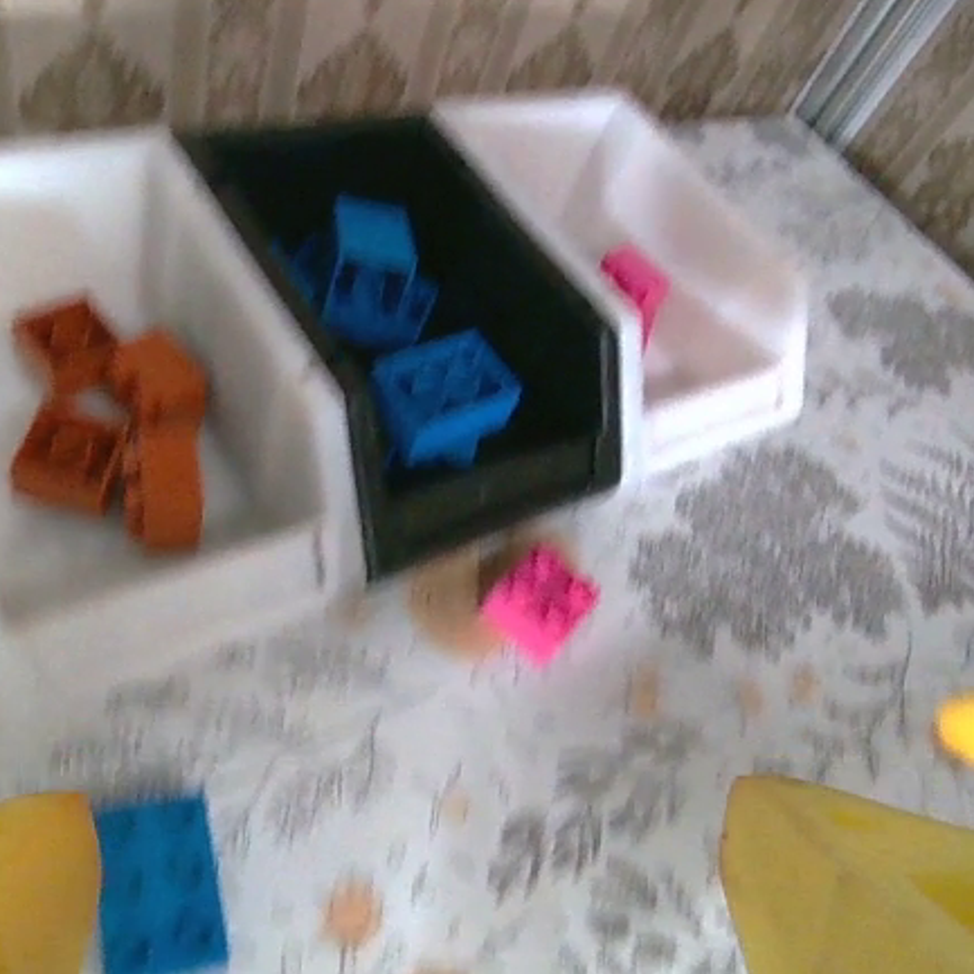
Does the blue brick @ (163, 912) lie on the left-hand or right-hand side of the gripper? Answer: left
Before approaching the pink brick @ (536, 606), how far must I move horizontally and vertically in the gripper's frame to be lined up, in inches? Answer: 2.0 in to the right, 3.9 in down
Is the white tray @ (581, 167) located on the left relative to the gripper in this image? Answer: no
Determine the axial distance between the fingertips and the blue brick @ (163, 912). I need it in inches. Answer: 3.6 in
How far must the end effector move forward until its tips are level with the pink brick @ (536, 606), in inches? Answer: 8.0 in
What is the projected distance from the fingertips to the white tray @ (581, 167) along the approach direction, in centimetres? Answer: 41.9 cm
